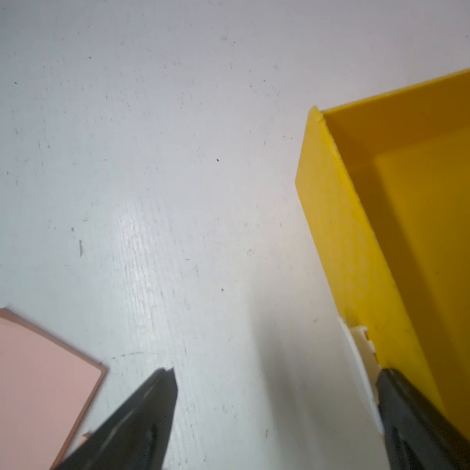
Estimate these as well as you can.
Tell me the along-axis distance from the gripper's tips to the pink note. Report lengths in centimeters. No need to be exact. Answer: 3 centimeters.
Horizontal and vertical move so the jaws point at the pink note? Report lengths in centimeters. No need to be exact. Answer: 15 centimeters to the left, 6 centimeters down.
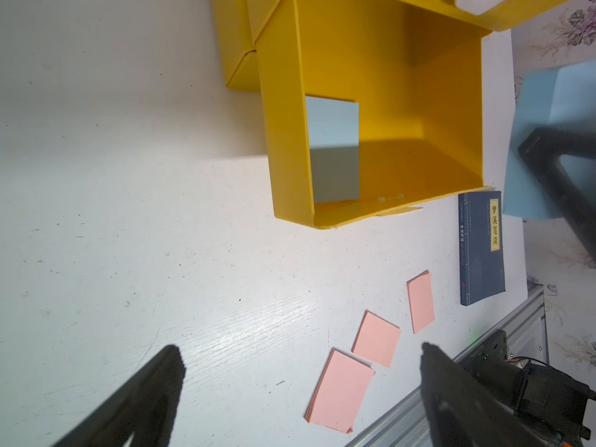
Tell me the along-axis distance from the gripper's tips to the bent pink sticky note seen at <347, 376>. Report lengths in centimeters. No need to be exact. Answer: 14 centimeters.
Horizontal and vertical move so the jaws point at the bent pink sticky note seen at <347, 376>? Report lengths in centimeters. No need to be exact. Answer: 5 centimeters to the right, 23 centimeters down.
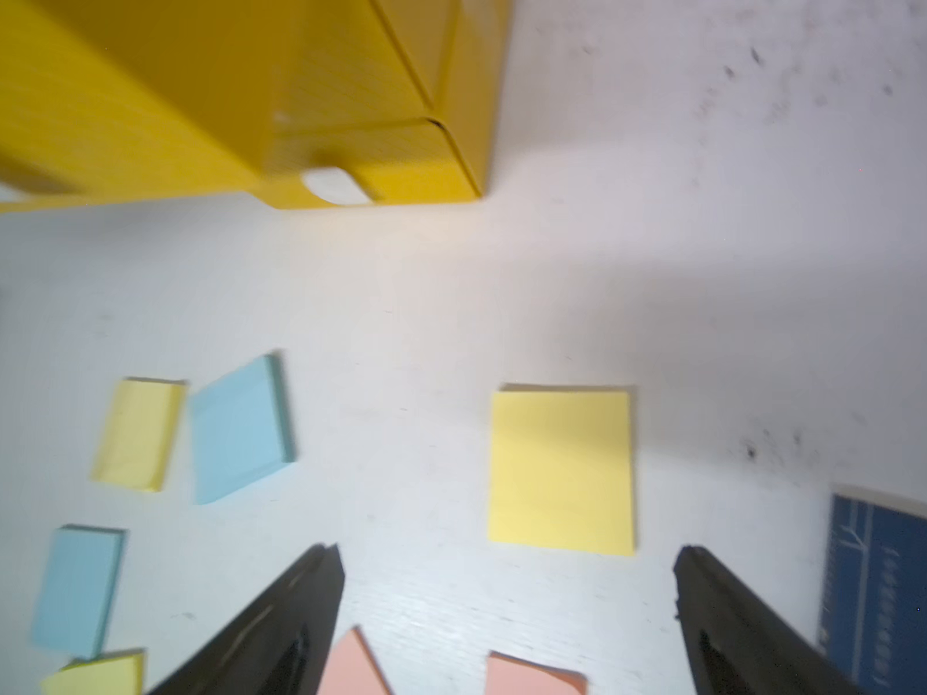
Tell me the along-axis distance from the gripper's tips to the blue note seen at <83, 566>. Report lengths in centimeters. No need to be exact. Answer: 13 centimeters.
Horizontal and vertical move so the jaws point at the bent pink sticky note seen at <345, 664>? Report lengths in centimeters. No need to be exact. Answer: 9 centimeters to the left, 16 centimeters down.
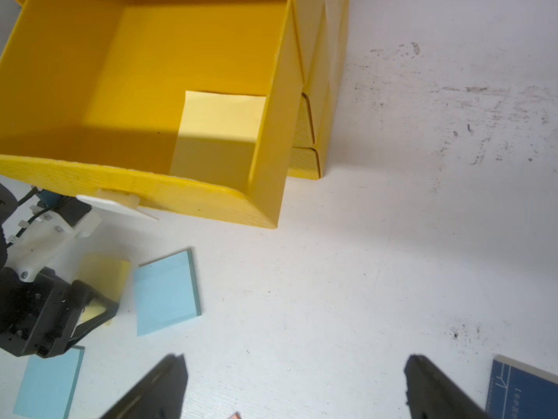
Tell me the along-axis distance from the gripper's tips to the yellow sticky note seen at <220, 121>. Report lengths in centimeters. No need to be exact. Answer: 13 centimeters.
Horizontal and vertical move so the jaws point at the yellow sticky note seen at <220, 121>? Report lengths in centimeters. No need to be exact. Answer: 5 centimeters to the left, 6 centimeters up.
